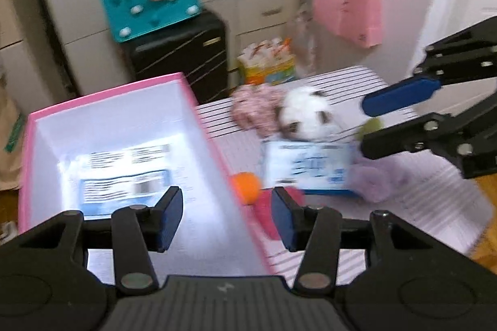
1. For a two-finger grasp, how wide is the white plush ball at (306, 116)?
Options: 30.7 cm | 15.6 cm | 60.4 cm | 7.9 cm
7.9 cm
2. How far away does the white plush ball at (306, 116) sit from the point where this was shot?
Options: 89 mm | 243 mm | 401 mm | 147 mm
401 mm
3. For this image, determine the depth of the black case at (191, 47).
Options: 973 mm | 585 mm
973 mm
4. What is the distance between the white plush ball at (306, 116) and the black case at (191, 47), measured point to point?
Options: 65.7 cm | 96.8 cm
65.7 cm
